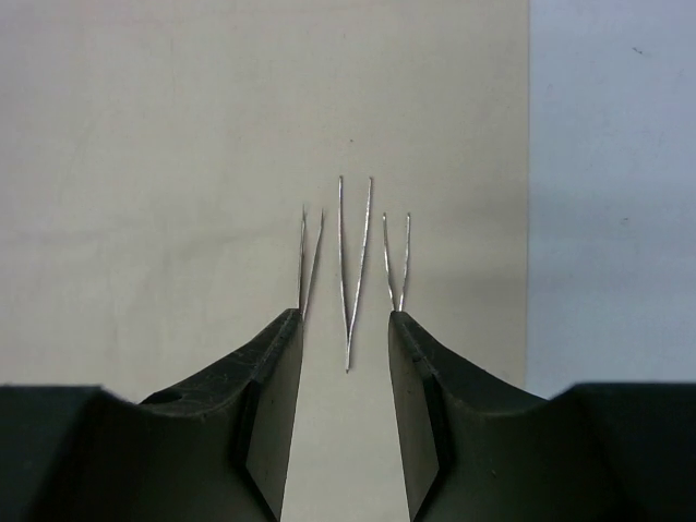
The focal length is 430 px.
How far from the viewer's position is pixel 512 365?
0.30 m

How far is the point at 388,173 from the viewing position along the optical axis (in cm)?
29.0

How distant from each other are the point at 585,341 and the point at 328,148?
0.22 metres

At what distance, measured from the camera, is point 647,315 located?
28.0 centimetres

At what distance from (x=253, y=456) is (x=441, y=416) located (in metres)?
0.04

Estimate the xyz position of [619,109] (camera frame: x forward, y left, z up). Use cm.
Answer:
(26.5, -16.9, 9.5)

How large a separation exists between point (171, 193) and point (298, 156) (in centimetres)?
10.0

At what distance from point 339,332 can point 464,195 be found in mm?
129

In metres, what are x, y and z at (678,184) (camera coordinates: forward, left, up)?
(0.266, -0.207, 0.048)

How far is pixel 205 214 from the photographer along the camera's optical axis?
12.37 inches

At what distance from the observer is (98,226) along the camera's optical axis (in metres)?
0.33

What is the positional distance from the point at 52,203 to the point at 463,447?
0.38 m

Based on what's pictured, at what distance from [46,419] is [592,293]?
12.26 inches

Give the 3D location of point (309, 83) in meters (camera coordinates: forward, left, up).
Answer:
(0.290, 0.026, 0.121)

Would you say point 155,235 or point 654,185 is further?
point 155,235

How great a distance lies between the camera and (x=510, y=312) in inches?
11.47

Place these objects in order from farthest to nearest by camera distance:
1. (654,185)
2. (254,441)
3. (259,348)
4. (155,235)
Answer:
1. (155,235)
2. (654,185)
3. (259,348)
4. (254,441)

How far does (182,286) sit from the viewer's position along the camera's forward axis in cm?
32.5

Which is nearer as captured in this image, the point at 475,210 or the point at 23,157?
the point at 475,210

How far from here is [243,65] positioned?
29.5 cm

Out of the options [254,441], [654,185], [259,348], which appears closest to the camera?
[254,441]

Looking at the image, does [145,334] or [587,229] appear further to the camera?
[145,334]

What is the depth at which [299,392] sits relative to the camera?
32.3 cm
